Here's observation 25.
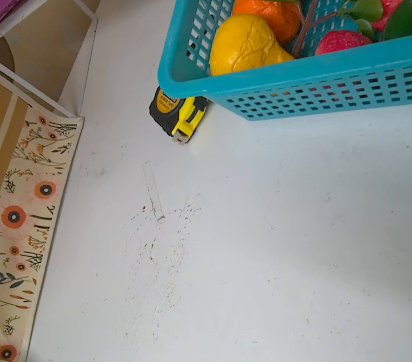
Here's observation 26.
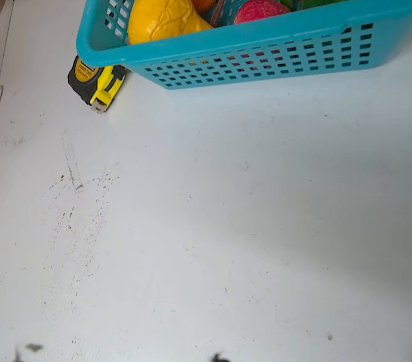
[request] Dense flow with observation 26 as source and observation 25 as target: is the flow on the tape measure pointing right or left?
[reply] Right.
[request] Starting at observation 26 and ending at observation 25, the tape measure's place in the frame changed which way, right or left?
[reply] Right.
